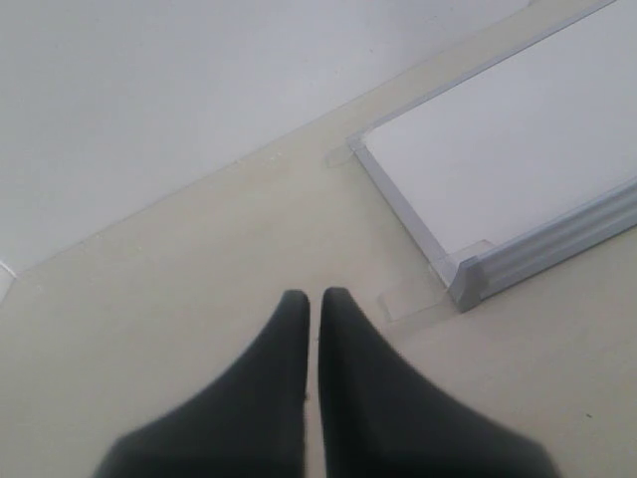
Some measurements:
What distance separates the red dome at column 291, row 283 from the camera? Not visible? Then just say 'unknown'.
unknown

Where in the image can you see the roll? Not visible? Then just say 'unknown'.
unknown

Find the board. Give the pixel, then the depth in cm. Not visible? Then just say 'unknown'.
column 518, row 169, 39.2 centimetres

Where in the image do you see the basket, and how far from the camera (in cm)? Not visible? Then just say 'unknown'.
unknown

